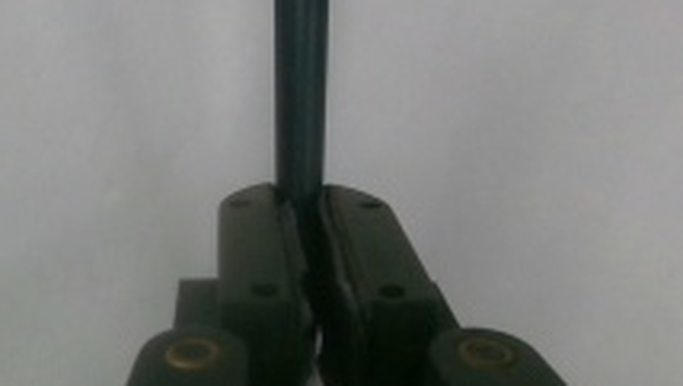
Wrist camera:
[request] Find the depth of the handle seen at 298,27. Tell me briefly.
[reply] Looks like 93 millimeters.
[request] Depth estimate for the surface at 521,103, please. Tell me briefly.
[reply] 149 millimeters or so.
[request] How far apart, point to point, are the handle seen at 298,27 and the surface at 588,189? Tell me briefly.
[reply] The distance is about 82 millimeters.
